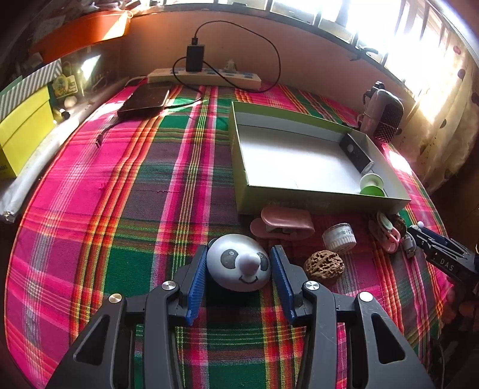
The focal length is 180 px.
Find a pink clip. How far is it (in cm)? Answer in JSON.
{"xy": [278, 222], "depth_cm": 12.6}
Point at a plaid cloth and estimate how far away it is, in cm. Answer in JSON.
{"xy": [113, 217], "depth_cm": 12.8}
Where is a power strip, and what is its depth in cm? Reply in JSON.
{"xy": [245, 80], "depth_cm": 33.8}
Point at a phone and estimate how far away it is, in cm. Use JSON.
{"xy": [147, 101], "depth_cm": 22.9}
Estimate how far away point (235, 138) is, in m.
0.168
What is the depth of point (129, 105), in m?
0.220
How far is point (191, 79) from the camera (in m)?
0.321
